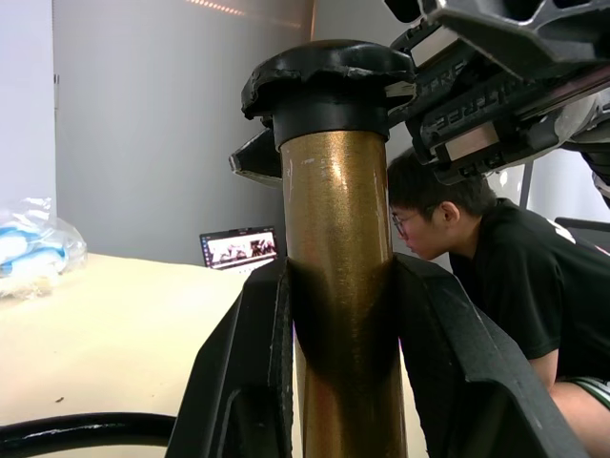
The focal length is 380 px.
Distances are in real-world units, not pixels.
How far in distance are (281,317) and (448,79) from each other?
9.9 centimetres

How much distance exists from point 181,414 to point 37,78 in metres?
1.016

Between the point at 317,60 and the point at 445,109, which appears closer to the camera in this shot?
the point at 317,60

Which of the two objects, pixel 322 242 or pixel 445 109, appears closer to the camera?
pixel 322 242

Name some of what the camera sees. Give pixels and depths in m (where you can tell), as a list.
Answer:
- seated person (506, 287): 0.706 m
- laptop (237, 247)

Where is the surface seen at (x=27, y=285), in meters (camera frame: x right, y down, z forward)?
(-0.395, 0.082, 0.529)

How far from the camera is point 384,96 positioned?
3.44 inches

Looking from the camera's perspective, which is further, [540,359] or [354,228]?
[540,359]

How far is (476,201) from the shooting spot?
2.613 ft

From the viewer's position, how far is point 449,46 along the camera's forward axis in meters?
0.117

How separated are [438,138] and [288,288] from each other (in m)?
0.086

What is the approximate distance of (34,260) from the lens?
576mm

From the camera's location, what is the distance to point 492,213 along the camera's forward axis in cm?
79.7

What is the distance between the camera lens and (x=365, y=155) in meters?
0.087

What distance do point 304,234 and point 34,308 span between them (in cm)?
53.3

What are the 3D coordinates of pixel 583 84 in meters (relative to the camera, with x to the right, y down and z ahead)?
(0.075, -0.038, 0.098)

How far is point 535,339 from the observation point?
67.1cm

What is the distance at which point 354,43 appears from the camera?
0.078 m
